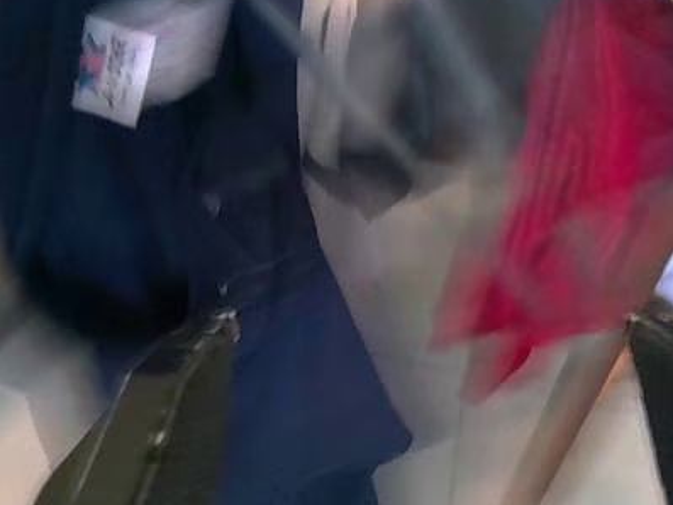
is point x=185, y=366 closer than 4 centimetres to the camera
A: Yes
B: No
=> B
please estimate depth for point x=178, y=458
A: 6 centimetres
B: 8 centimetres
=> B
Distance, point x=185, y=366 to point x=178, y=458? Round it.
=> 1 centimetre.
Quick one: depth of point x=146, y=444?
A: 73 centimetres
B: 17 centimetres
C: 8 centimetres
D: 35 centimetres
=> C
